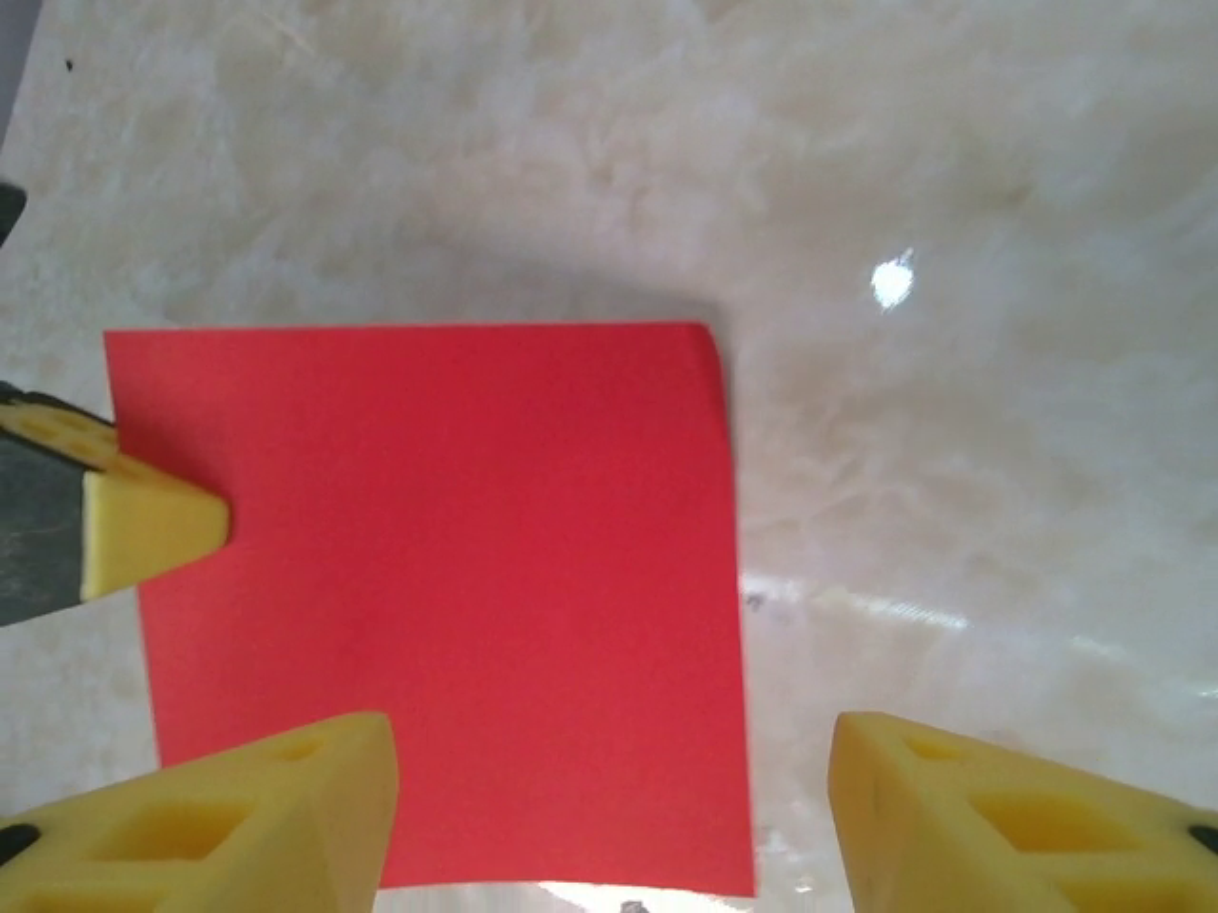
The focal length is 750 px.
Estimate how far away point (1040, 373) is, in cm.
22.2
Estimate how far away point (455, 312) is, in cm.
33.0
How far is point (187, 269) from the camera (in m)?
0.427
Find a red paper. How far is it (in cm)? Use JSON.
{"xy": [484, 546], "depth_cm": 24.0}
